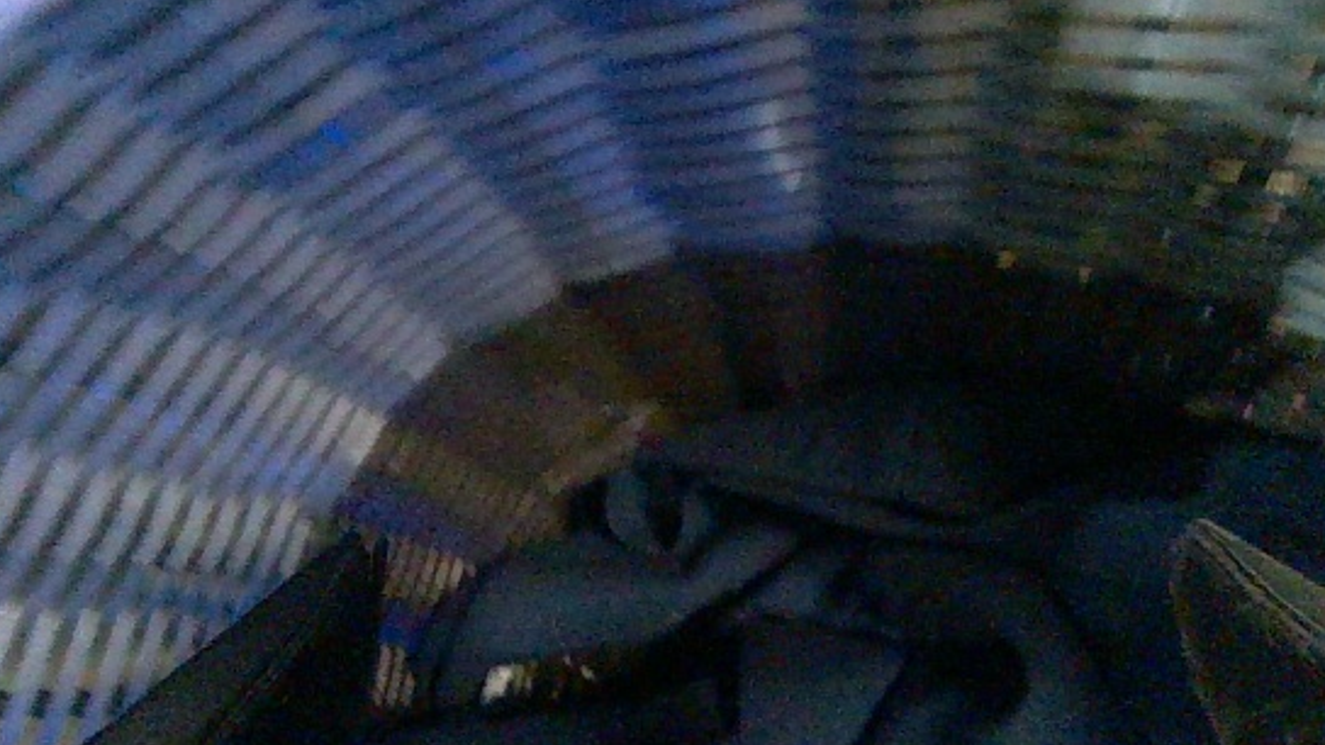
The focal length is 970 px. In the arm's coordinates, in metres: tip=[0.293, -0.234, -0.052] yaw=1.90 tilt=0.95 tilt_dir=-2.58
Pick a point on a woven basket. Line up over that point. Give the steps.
Woven basket: pixel (381, 103)
Going straight down, the gripper lands at: (892, 659)
Gap right in the image ≈ -0.075 m
Gap up in the image ≈ 0.089 m
Image right, in the arm's axes = (cos(yaw), sin(yaw)) = (cos(1.90), sin(1.90)) = (-0.323, 0.946)
Image up, in the arm's axes = (-sin(yaw), cos(yaw)) = (-0.946, -0.323)
Move = gap right × image right + gap up × image up = -0.075 × (-0.323, 0.946) + 0.089 × (-0.946, -0.323) = (-0.060, -0.100) m
Target = tip + move = (0.293, -0.234) + (-0.060, -0.100) = (0.233, -0.334) m
Distance to move = √((-0.060)² + (-0.100)²) = 0.117 m
Lined up already (within 0.02 m)? 0.117 ≥ 0.02, so no
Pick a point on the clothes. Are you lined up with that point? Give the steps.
Clothes: pixel (817, 714)
Going straight down, the gripper lands at: (892, 659)
Gap right in the image ≈ -0.018 m
Gap up in the image ≈ -0.014 m
Image right, in the arm's axes = (cos(yaw), sin(yaw)) = (cos(1.90), sin(1.90)) = (-0.323, 0.946)
Image up, in the arm's axes = (-sin(yaw), cos(yaw)) = (-0.946, -0.323)
Move = gap right × image right + gap up × image up = -0.018 × (-0.323, 0.946) + (-0.014) × (-0.946, -0.323) = (0.019, -0.013) m
Target = tip + move = (0.293, -0.234) + (0.019, -0.013) = (0.312, -0.247) m
Distance to move = √(0.019² + (-0.013)²) = 0.023 m
Lined up (within 0.02 m)? 0.023 ≥ 0.02, so no
